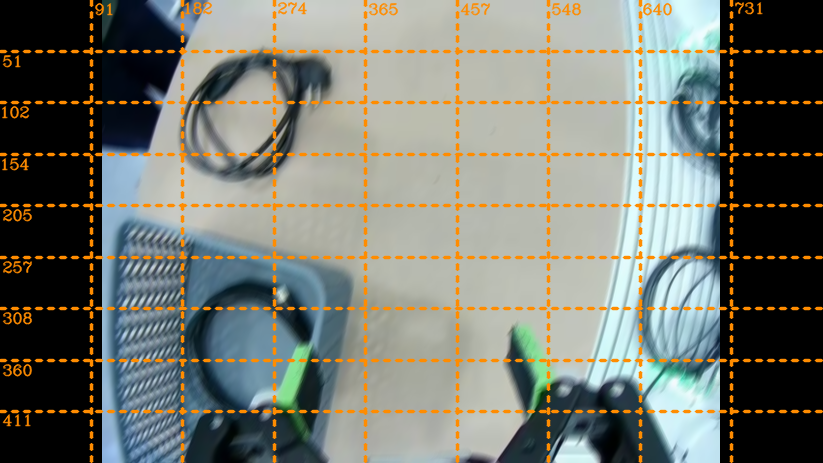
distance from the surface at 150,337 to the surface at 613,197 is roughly 53.8 cm
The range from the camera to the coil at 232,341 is 35.5 cm.
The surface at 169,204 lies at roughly 36.8 cm from the camera.
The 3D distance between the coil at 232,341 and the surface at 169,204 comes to 19.3 cm.
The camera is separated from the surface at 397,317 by 34.9 cm.
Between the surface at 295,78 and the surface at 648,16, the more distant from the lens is the surface at 648,16.
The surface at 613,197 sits 34.0 cm from the camera.
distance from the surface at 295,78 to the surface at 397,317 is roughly 27.4 cm
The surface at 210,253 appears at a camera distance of 35.8 cm.
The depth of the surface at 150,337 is 30.0 cm.
